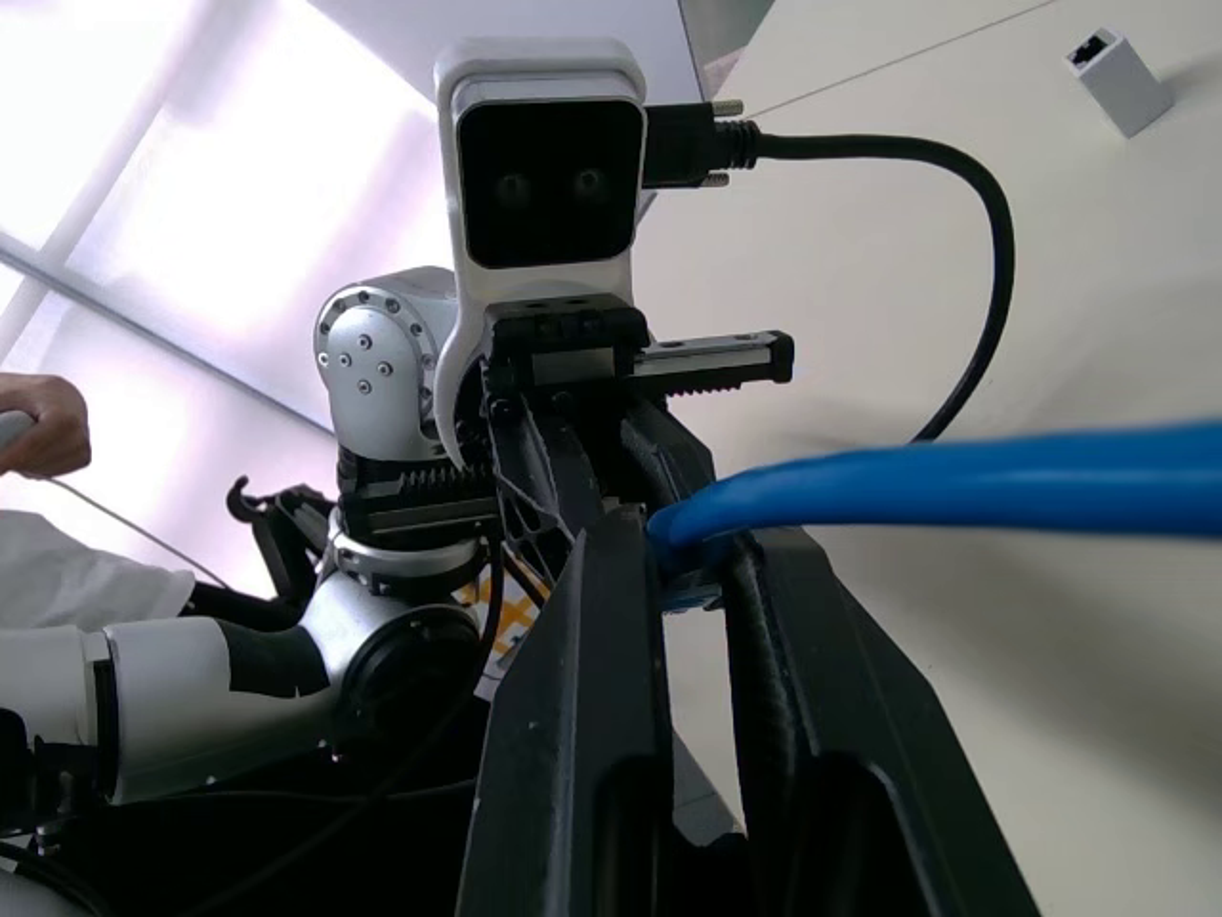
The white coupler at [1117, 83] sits 27 centimetres from the camera.
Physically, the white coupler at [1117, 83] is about 4 centimetres in length.
